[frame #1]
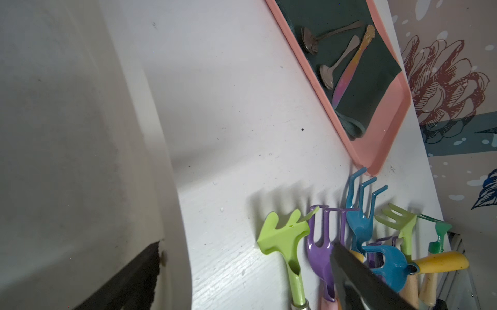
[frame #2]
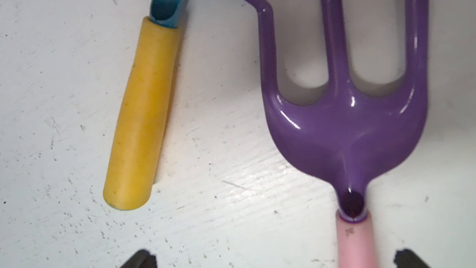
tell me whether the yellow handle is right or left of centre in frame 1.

Right.

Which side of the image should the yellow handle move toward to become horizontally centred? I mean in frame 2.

Right.

